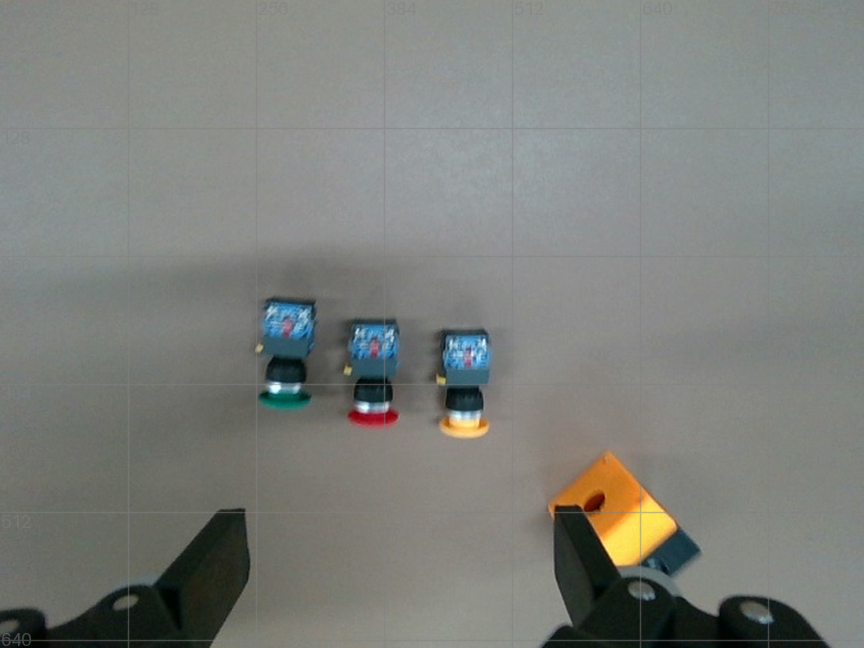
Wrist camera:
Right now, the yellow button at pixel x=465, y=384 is 23cm from the gripper tips.
